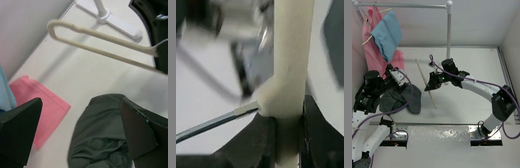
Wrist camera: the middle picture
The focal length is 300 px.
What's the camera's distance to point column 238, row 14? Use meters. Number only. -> 0.451
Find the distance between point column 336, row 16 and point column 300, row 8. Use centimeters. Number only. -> 25.0
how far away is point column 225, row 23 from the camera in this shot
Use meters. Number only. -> 0.436
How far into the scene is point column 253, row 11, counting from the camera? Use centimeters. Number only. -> 47.3
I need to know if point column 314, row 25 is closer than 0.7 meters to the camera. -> Yes.
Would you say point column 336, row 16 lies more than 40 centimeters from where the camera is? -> No.
